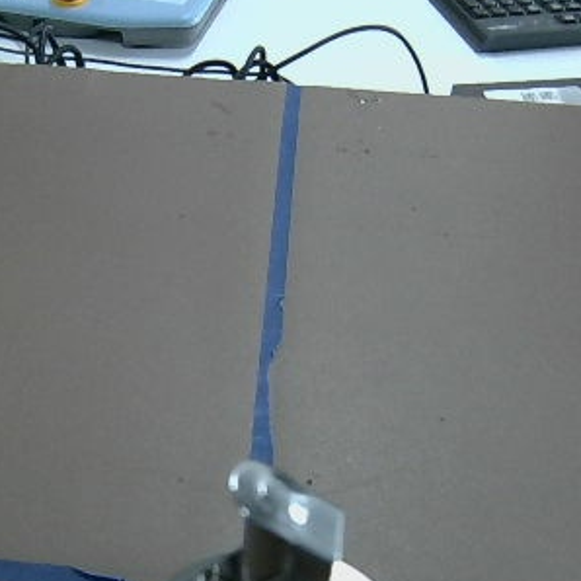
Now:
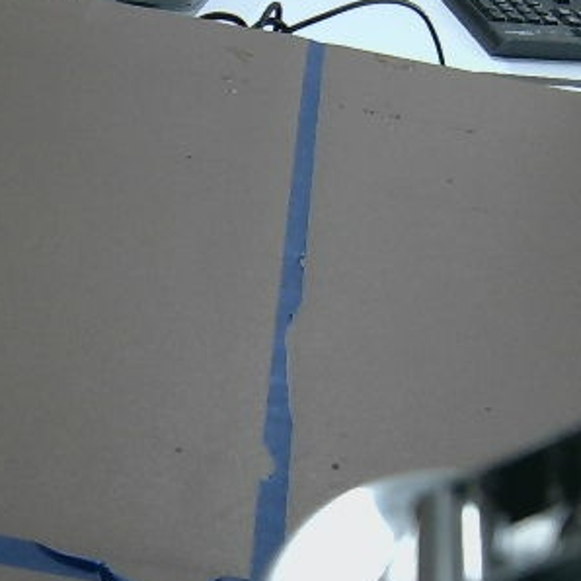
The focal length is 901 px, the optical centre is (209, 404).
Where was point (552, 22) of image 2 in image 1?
[535, 11]
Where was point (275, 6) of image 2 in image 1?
[259, 50]
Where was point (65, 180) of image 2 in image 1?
[77, 251]
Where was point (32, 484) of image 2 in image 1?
[64, 520]
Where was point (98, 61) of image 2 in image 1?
[100, 133]
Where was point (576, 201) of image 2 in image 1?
[529, 214]
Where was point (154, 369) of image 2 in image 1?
[158, 413]
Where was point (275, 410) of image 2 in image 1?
[259, 438]
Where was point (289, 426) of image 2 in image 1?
[271, 451]
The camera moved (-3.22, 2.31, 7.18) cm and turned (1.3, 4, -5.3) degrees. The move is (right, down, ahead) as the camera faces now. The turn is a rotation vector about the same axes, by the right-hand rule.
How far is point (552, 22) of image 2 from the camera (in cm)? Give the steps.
Match in image 1: (535, 11)
Lens distortion: small
With the camera's turn undone = (535, 11) rotated by (-1.3, -4, 5.3) degrees = (495, 72)
Parallax in x = 495 - 552 = -57 px
Pixels from centre = 495 - 209 = 286 px
Depth = (focal length · move right - pixels from centre · move ahead) / parallax = (901 · (-3.22) - 286 · 7.18) / (-57) = (-2901.22 - 2053.48) / (-57) = -4954.7 / (-57) = 86.9 cm
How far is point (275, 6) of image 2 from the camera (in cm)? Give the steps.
Match in image 1: (259, 50)
Lens distortion: small
With the camera's turn undone = (259, 50) rotated by (-1.3, -4, 5.3) degrees = (227, 77)
Parallax in y = 77 - 6 = 71 px
Pixels from centre = 77 - 404 = -327 px
Depth = (focal length · move down - pixels from centre · move ahead) / parallax = (901 · 2.31 - (-327) · 7.18) / 71 = (2081.31 - (-2347.86)) / 71 = 4429.17 / 71 = 62.4 cm
